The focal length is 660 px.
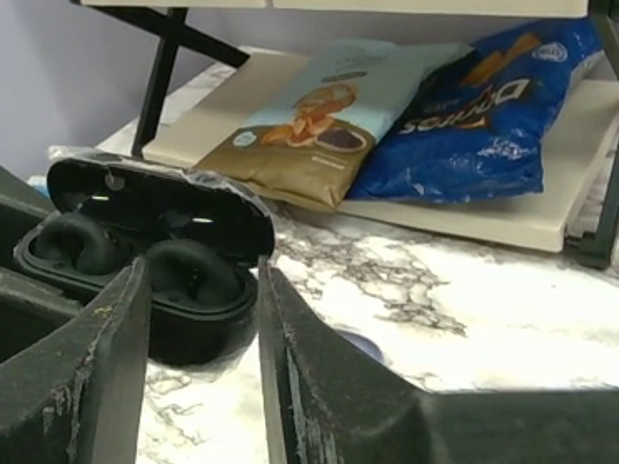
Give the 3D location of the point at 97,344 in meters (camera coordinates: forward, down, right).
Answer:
(0.100, 0.018, -0.033)

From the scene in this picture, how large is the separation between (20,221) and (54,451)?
124 mm

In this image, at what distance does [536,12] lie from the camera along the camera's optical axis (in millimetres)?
416

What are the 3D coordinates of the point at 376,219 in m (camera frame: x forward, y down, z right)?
(0.615, -0.012, 0.060)

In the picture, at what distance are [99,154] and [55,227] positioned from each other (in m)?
0.02

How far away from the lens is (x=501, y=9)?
0.42m

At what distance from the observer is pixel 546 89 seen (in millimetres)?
561

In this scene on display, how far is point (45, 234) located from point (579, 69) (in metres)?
0.57

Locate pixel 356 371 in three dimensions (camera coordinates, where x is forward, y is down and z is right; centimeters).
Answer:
(9.1, 1.9, 0.6)

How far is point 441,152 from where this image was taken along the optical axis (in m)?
0.56

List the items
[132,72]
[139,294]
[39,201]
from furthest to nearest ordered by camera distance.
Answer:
1. [132,72]
2. [39,201]
3. [139,294]

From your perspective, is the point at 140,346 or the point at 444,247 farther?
the point at 444,247

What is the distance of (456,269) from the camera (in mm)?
563

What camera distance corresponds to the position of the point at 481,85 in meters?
0.65

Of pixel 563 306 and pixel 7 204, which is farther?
pixel 563 306

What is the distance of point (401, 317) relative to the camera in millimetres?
533

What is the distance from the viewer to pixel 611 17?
1.323ft

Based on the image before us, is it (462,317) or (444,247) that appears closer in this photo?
(462,317)

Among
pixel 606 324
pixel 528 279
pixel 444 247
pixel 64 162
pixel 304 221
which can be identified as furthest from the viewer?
pixel 304 221

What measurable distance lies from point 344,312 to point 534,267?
15.5 centimetres

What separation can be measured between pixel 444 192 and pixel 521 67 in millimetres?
138

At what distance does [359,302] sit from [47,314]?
0.41 m

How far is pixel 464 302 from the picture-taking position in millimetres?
535
